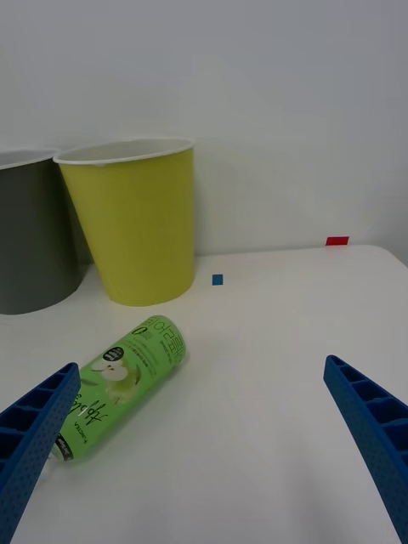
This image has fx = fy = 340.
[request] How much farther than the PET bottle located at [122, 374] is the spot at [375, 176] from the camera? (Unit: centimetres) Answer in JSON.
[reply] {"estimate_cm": 27.1}
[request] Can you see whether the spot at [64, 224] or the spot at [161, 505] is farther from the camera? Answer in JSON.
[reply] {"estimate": "spot at [64, 224]"}
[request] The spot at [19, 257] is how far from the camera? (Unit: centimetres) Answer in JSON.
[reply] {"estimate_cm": 48.5}
